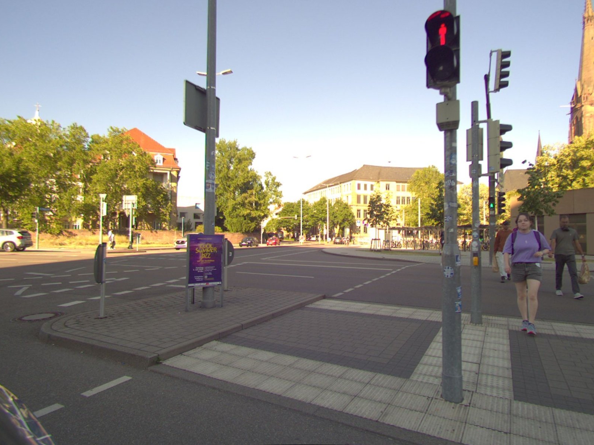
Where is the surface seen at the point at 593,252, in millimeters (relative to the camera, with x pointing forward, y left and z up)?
(24532, -20072, -1974)

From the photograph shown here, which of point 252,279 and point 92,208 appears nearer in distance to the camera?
point 252,279

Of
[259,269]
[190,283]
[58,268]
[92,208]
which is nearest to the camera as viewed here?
[190,283]

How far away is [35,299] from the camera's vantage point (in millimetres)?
8184

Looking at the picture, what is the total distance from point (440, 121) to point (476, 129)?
3477 mm

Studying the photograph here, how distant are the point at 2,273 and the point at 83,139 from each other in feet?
179

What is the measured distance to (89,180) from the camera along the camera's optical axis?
62.6m

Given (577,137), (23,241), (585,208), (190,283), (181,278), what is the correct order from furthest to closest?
1. (577,137)
2. (23,241)
3. (585,208)
4. (181,278)
5. (190,283)

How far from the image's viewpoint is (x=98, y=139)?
6209cm

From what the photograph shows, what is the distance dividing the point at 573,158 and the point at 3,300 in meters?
81.6

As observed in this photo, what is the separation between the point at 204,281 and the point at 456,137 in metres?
9.06

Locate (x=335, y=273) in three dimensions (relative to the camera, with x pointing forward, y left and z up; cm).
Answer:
(1257, -131, -169)

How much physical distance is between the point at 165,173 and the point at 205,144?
73179 millimetres

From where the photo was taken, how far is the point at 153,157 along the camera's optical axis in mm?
76815

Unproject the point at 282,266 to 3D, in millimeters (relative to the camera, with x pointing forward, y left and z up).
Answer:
(15405, 600, -1761)

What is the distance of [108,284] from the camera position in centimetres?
1055

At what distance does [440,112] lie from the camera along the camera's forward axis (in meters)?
3.12

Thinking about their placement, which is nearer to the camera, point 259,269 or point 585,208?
point 259,269

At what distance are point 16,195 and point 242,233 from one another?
39616mm

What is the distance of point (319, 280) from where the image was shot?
10947 millimetres

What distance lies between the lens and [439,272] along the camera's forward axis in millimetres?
12997

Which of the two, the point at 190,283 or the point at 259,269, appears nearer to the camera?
the point at 190,283

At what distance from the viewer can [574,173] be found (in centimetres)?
6514
